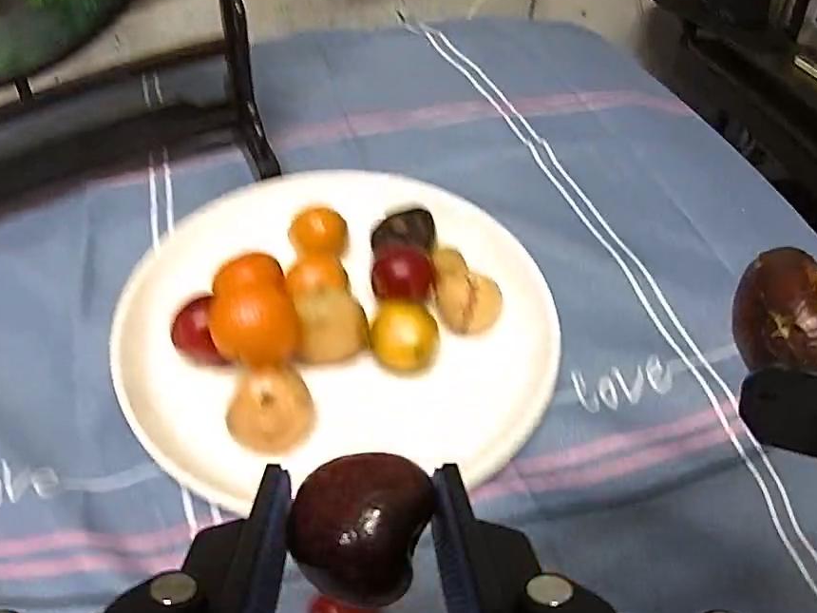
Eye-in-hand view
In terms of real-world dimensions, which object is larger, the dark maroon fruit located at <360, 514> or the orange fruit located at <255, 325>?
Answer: the orange fruit
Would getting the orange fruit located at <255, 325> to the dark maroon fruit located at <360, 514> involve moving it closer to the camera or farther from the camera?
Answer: closer
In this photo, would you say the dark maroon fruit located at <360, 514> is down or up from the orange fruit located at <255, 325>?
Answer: down
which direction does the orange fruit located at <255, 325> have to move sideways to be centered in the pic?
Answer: right
